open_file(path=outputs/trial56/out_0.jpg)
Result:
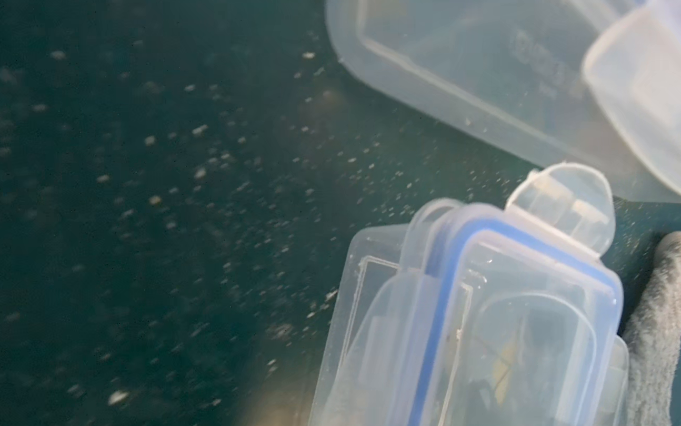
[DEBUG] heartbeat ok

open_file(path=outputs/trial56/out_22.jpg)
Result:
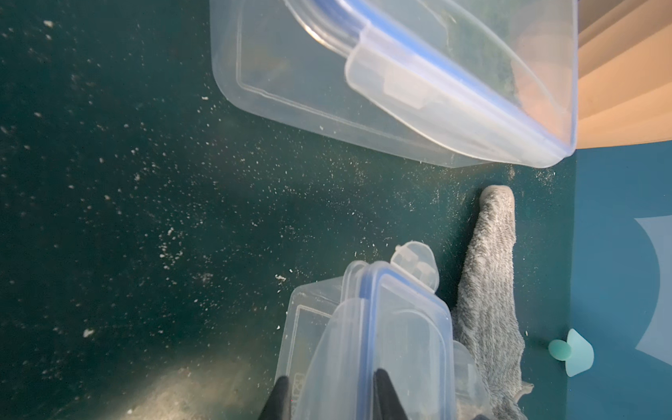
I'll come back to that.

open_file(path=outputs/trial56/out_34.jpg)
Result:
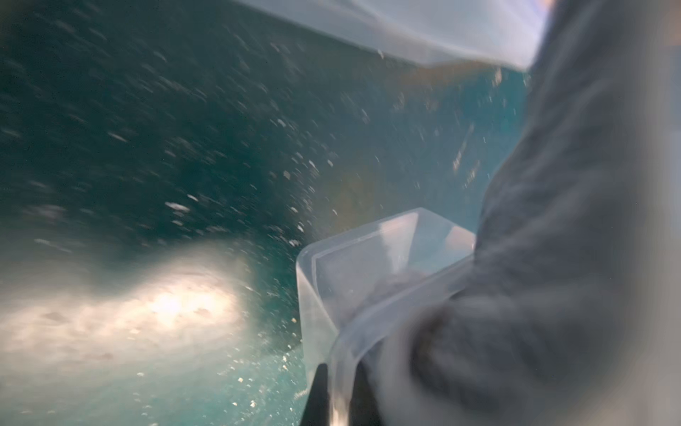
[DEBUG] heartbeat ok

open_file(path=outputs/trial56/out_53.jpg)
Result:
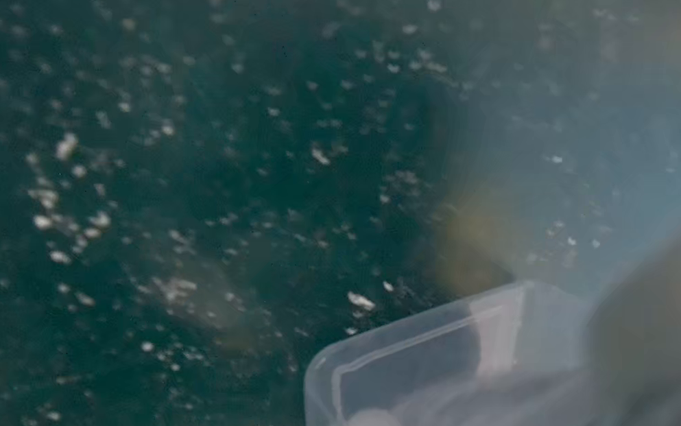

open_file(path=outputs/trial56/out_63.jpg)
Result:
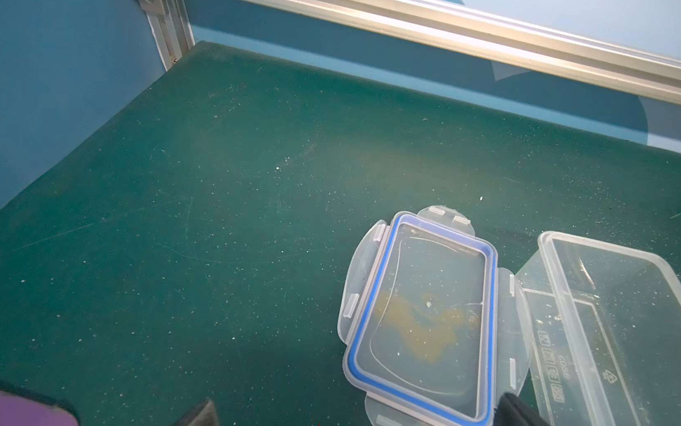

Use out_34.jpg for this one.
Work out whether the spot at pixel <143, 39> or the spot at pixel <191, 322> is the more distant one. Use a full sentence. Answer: For the spot at pixel <143, 39> versus the spot at pixel <191, 322>, the deeper object is the spot at pixel <191, 322>.
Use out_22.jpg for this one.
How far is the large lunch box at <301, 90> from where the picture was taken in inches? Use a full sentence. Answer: Looking through the camera, the large lunch box at <301, 90> is about 5.7 inches away.
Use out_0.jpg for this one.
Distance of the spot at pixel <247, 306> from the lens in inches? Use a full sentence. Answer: By my estimate, the spot at pixel <247, 306> is 4.2 inches from the camera.
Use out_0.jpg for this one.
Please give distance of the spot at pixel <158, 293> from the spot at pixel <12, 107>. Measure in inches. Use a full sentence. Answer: The spot at pixel <158, 293> and the spot at pixel <12, 107> sit about 1.8 inches from each other.
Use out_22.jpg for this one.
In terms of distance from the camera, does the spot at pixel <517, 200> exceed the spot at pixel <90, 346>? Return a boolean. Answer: true
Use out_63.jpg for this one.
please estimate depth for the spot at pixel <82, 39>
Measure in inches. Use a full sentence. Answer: In camera coordinates, the spot at pixel <82, 39> has a depth of 11.7 inches.
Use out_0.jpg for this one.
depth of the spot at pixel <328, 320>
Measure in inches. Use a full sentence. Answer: The distance between the lens and the spot at pixel <328, 320> is 4.7 inches.
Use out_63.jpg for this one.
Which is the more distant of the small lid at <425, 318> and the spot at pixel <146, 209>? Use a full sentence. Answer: Of the small lid at <425, 318> and the spot at pixel <146, 209>, the one with the larger depth is the spot at pixel <146, 209>.
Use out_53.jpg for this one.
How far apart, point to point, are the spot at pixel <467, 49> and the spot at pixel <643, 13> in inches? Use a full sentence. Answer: The Euclidean distance from the spot at pixel <467, 49> to the spot at pixel <643, 13> measures 2.3 inches.
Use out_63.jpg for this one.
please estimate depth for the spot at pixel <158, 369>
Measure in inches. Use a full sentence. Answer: The z-distance from the camera to the spot at pixel <158, 369> is 5.8 inches.
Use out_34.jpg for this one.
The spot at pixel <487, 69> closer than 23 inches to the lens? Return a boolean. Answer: true
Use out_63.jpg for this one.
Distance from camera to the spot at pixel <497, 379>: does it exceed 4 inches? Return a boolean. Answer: true
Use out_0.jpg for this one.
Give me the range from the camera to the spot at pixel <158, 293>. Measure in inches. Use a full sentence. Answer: The range from the camera to the spot at pixel <158, 293> is 3.9 inches.
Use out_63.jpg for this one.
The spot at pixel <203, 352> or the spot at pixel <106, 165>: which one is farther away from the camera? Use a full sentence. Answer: In terms of distance to the camera, between the spot at pixel <203, 352> and the spot at pixel <106, 165> the larger belongs to the spot at pixel <106, 165>.
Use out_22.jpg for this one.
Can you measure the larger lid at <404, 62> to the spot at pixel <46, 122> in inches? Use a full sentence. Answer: The Euclidean distance from the larger lid at <404, 62> to the spot at pixel <46, 122> measures 4.6 inches.
